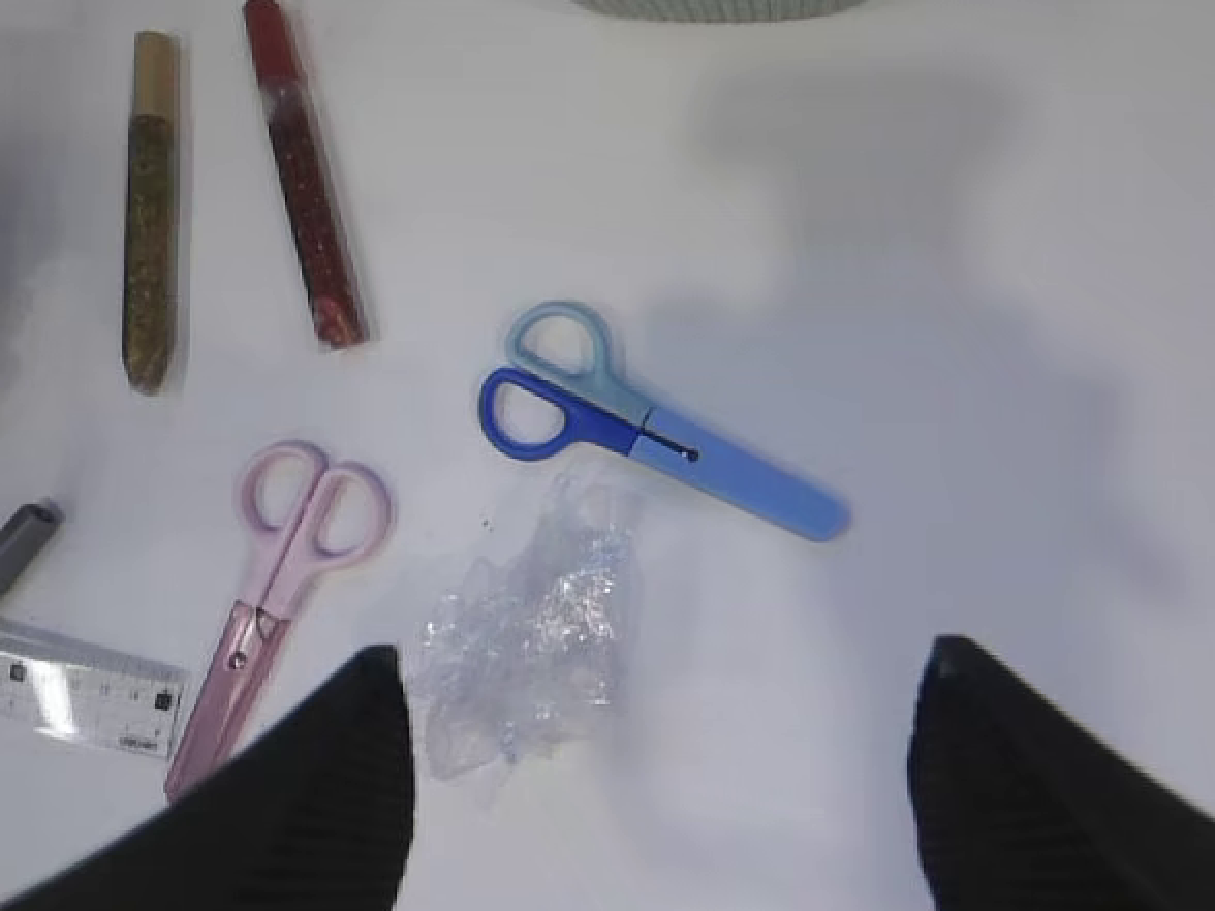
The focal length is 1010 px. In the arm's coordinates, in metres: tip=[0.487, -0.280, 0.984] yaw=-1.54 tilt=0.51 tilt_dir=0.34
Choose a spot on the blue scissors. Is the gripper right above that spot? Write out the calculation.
Blue scissors: at (612, 418)
Spot straight below the gripper: (748, 572)
Gap right in the image ≈ -0.042 m
Gap up in the image ≈ 0.048 m
Image right, in the arm's axes = (cos(yaw), sin(yaw)) = (cos(-1.54), sin(-1.54)) = (0.031, -1.000)
Image up, in the arm's axes = (-sin(yaw), cos(yaw)) = (1.000, 0.031)
Move = gap right × image right + gap up × image up = -0.042 × (0.031, -1.000) + 0.048 × (1.000, 0.031) = (0.047, 0.043) m
Target = tip + move = (0.487, -0.280) + (0.047, 0.043) = (0.534, -0.237) m
Length of the move = √(0.047² + 0.043²) = 0.064 m
Lined up (within 0.02 m)? 0.064 ≥ 0.02, so no
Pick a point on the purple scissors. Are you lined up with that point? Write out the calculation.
Purple scissors: at (292, 556)
Spot straight below the gripper: (748, 572)
Gap right in the image ≈ -0.148 m
Gap up in the image ≈ 0.006 m
Image right, in the arm's axes = (cos(yaw), sin(yaw)) = (cos(-1.54), sin(-1.54)) = (0.031, -1.000)
Image up, in the arm's axes = (-sin(yaw), cos(yaw)) = (1.000, 0.031)
Move = gap right × image right + gap up × image up = -0.148 × (0.031, -1.000) + 0.006 × (1.000, 0.031) = (0.001, 0.148) m
Target = tip + move = (0.487, -0.280) + (0.001, 0.148) = (0.488, -0.132) m
Length of the move = √(0.001² + 0.148²) = 0.148 m
Lined up (within 0.02 m)? 0.148 ≥ 0.02, so no
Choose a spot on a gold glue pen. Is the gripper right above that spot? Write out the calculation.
Gold glue pen: at (153, 201)
Spot straight below the gripper: (748, 572)
Gap right in the image ≈ -0.202 m
Gap up in the image ≈ 0.127 m
Image right, in the arm's axes = (cos(yaw), sin(yaw)) = (cos(-1.54), sin(-1.54)) = (0.031, -1.000)
Image up, in the arm's axes = (-sin(yaw), cos(yaw)) = (1.000, 0.031)
Move = gap right × image right + gap up × image up = -0.202 × (0.031, -1.000) + 0.127 × (1.000, 0.031) = (0.121, 0.206) m
Target = tip + move = (0.487, -0.280) + (0.121, 0.206) = (0.608, -0.074) m
Length of the move = √(0.121² + 0.206²) = 0.239 m
Lined up (within 0.02 m)? 0.239 ≥ 0.02, so no
